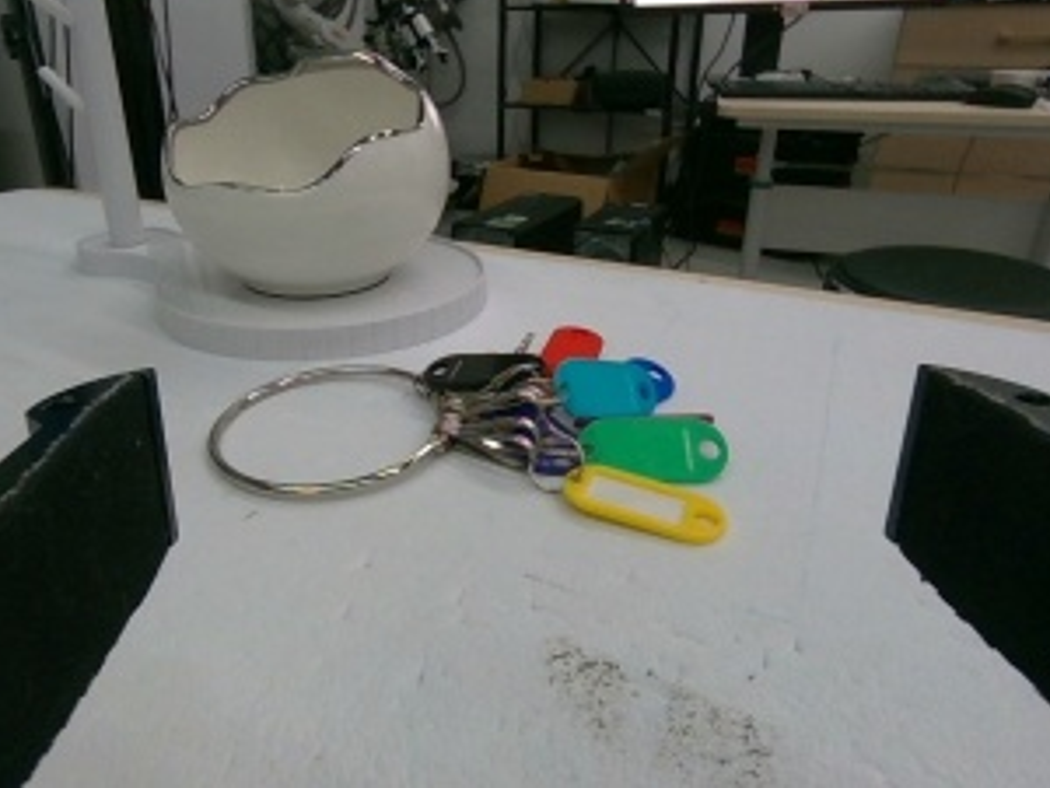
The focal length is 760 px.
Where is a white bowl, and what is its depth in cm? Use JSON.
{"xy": [320, 134], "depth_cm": 39.9}
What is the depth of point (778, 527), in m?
0.210
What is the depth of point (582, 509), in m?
0.218
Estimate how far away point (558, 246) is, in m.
1.891
